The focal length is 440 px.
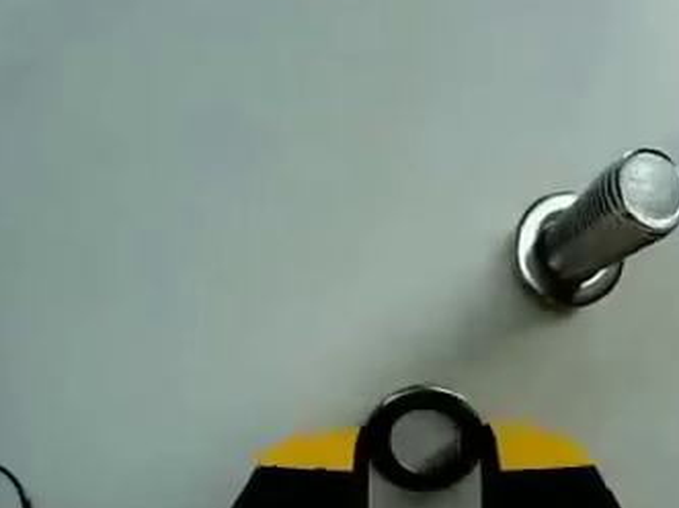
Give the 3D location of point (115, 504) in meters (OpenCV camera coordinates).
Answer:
(-0.098, 0.103, 0.142)

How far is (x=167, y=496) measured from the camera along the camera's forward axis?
5.47 inches

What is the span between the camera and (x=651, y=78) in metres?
0.141

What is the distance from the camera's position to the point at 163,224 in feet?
0.533

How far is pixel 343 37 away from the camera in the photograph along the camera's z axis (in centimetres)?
16.8

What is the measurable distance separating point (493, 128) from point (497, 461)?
0.379ft

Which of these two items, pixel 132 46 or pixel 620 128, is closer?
pixel 620 128

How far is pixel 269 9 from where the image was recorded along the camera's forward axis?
0.588 feet

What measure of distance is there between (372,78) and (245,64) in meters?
0.058

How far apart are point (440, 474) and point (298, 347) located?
0.204 feet

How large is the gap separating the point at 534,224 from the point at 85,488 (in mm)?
210

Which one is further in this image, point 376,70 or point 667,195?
point 376,70

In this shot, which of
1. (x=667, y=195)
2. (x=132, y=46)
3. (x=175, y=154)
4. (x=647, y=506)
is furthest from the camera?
(x=132, y=46)

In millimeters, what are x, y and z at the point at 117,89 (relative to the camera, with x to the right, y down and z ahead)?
(-114, -79, 185)

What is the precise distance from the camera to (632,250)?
3.17 inches

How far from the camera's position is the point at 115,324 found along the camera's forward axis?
15.7 centimetres

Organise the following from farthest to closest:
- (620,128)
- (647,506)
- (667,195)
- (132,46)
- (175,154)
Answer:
(132,46) → (175,154) → (620,128) → (647,506) → (667,195)

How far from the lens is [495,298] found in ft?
0.442

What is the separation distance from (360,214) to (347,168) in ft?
0.058

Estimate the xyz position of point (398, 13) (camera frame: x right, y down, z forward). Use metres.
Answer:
(0.022, -0.104, 0.167)

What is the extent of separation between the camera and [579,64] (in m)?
0.147

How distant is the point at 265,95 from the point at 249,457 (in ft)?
0.450

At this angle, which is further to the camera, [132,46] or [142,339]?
[132,46]
